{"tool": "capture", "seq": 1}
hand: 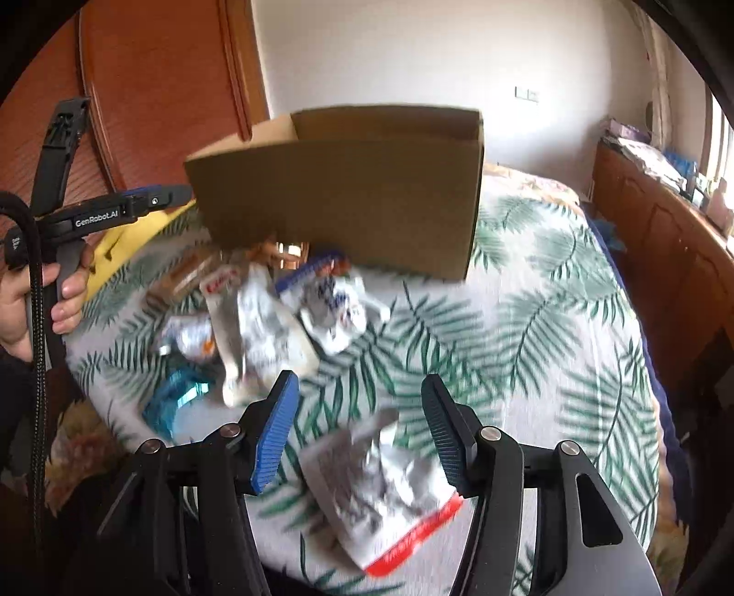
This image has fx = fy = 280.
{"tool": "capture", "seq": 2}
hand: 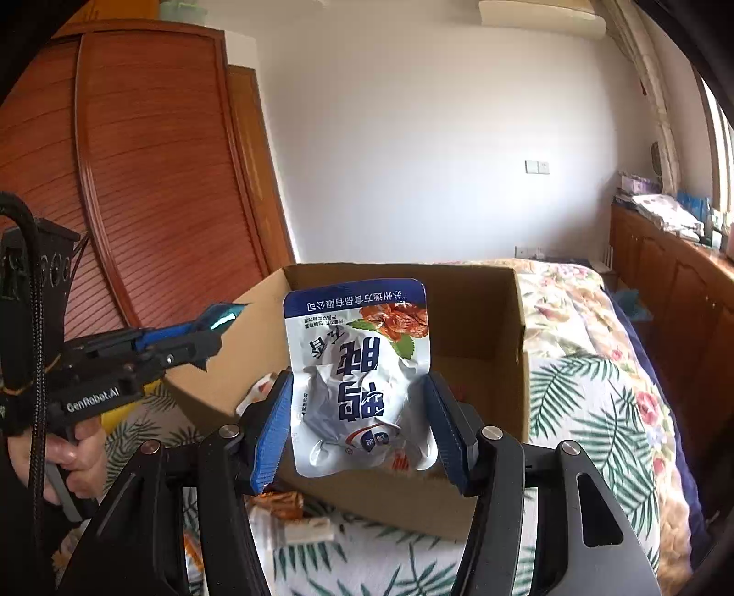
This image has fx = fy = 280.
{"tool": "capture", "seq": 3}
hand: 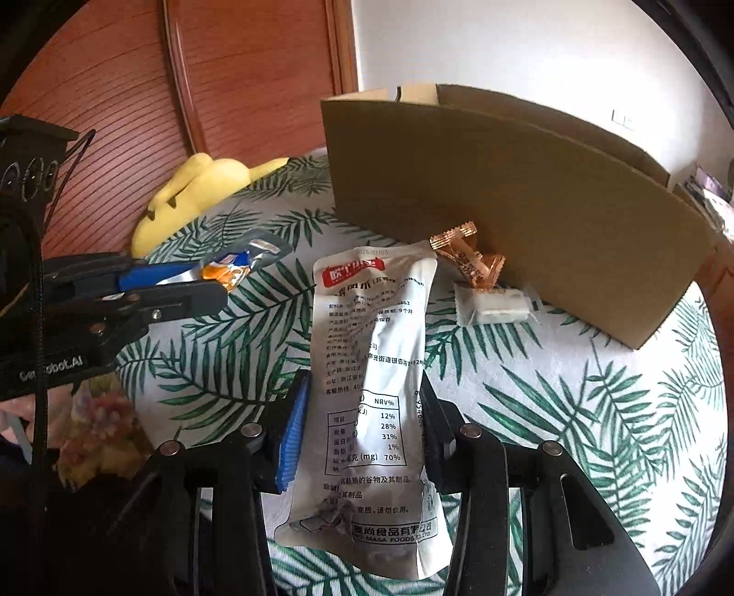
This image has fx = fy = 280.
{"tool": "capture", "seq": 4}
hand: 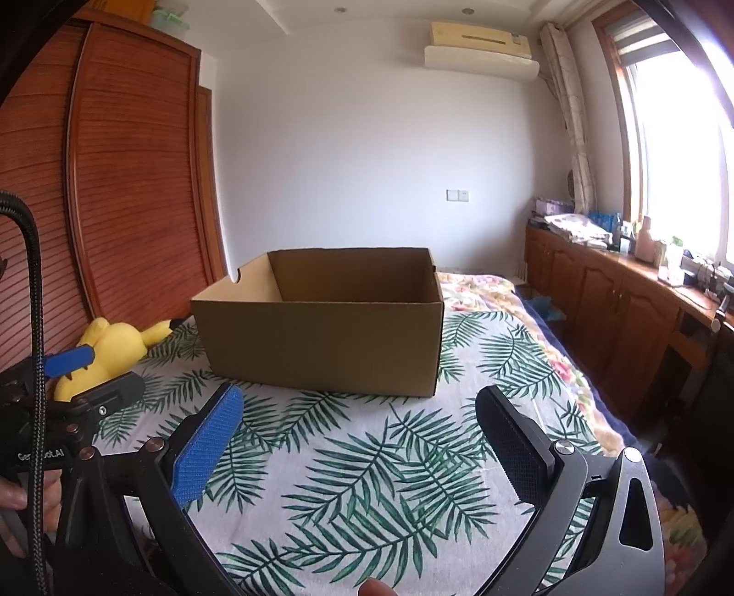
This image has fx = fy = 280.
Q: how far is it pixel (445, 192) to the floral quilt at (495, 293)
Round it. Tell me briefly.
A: Looks like 1.05 m.
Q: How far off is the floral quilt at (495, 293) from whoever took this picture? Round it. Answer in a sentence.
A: That's 1.19 m.
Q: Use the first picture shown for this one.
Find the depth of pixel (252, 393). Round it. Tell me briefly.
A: Close to 0.17 m.
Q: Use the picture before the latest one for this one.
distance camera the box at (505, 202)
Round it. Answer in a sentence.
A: The box at (505, 202) sits about 0.15 m away.
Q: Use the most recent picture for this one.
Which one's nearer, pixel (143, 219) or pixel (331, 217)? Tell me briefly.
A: Going with pixel (143, 219).
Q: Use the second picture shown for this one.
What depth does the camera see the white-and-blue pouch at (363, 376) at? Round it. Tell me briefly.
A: Roughly 0.11 m.
